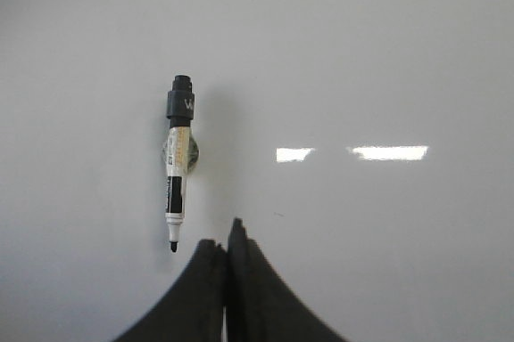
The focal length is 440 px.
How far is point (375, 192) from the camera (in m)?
0.36
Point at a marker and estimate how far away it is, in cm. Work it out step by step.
Location: (179, 97)
Opposite edges: (170, 246), (182, 76)
Apparent span = √((182 − 170)² + (246 − 76)²) = 170 px
True span ≈ 13.4 cm
Distance from the camera = focal length × true span / apparent span = 440 × 13.4 / 170 = 34.7 cm
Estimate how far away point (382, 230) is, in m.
0.35
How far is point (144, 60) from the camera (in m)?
0.37
